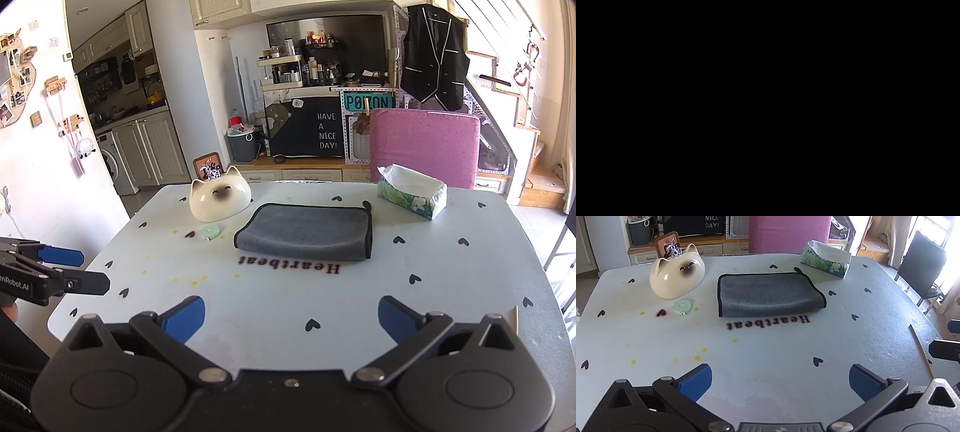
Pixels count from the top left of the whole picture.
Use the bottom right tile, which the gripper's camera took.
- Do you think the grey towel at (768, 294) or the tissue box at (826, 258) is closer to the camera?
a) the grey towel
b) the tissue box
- a)
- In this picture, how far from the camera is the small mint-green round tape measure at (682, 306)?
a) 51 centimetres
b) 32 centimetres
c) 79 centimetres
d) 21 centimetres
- a)
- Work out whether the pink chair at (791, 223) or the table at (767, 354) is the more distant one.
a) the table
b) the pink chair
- b)
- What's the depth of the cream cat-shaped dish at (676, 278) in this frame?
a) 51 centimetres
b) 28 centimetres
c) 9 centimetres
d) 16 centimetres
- a)
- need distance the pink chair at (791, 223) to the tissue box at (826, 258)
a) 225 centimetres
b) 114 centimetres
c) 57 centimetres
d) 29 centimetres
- b)
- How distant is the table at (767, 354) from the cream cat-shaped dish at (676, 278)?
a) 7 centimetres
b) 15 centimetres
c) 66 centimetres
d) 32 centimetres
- d)
